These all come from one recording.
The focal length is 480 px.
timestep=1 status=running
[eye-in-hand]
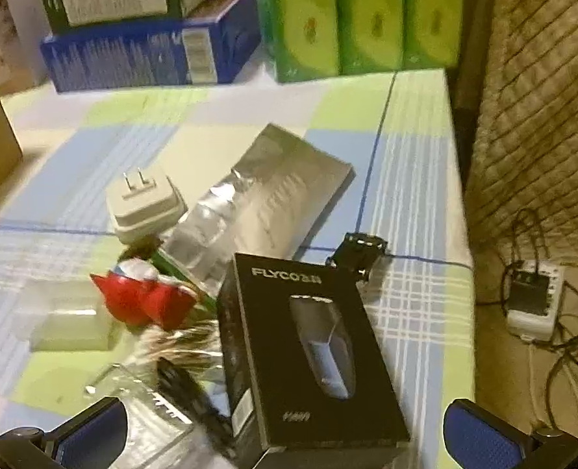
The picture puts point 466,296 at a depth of 33cm.
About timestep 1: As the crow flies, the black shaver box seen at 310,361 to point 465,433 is 14cm.
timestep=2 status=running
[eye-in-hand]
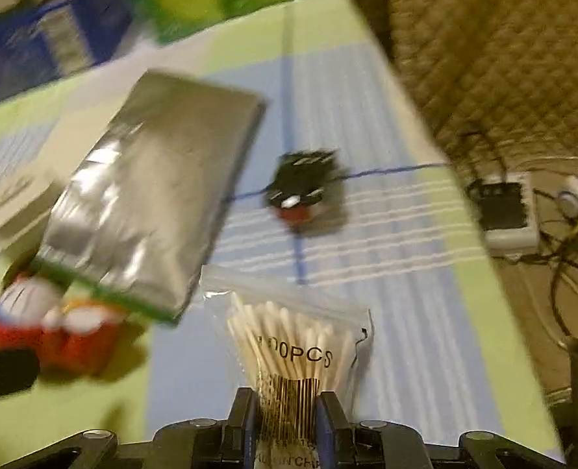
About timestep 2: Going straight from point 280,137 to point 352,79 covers 8cm.
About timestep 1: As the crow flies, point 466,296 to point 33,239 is 38cm.
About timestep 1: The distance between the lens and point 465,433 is 10cm.
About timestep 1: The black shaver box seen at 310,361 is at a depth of 24cm.
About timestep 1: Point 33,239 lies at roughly 42cm from the camera.
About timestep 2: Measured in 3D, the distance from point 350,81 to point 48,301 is 26cm.
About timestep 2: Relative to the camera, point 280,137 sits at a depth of 32cm.
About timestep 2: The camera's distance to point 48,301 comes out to 20cm.
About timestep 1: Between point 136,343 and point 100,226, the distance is 14cm.
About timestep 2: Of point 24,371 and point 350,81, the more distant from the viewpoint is point 350,81.
